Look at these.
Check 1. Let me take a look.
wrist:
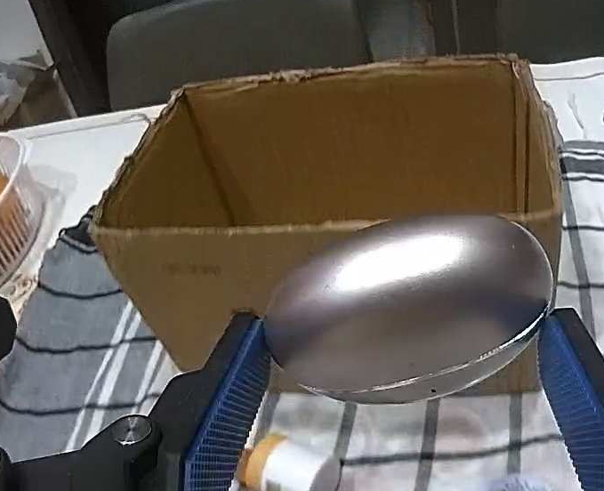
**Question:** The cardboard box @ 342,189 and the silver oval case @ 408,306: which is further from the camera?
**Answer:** The cardboard box

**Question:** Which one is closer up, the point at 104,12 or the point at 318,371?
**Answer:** The point at 318,371

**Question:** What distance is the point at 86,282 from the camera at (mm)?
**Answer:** 478 mm

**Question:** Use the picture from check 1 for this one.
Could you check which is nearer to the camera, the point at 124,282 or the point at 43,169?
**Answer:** The point at 124,282

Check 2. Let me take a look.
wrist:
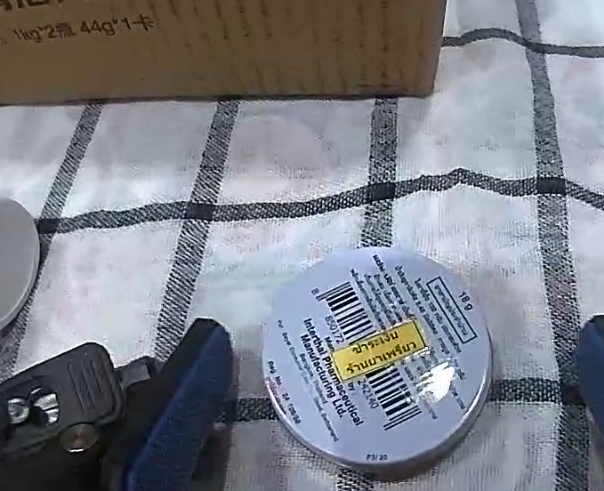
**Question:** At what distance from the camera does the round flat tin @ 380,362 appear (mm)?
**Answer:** 110 mm

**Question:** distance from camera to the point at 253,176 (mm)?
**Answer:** 156 mm

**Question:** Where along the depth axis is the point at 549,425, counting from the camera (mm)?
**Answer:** 115 mm

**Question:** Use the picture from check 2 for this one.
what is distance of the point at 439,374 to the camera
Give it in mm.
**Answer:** 107 mm

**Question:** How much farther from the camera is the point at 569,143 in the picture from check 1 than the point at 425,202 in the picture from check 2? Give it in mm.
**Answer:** 303 mm

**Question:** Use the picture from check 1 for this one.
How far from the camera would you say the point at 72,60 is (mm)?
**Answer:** 1647 mm

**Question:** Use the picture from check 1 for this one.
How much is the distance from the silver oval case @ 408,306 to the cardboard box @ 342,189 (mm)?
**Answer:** 303 mm

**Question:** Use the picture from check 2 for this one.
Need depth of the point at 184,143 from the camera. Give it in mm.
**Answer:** 165 mm

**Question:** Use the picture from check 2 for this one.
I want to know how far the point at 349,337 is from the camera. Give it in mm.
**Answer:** 114 mm

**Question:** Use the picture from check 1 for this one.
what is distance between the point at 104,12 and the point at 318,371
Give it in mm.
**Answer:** 1825 mm

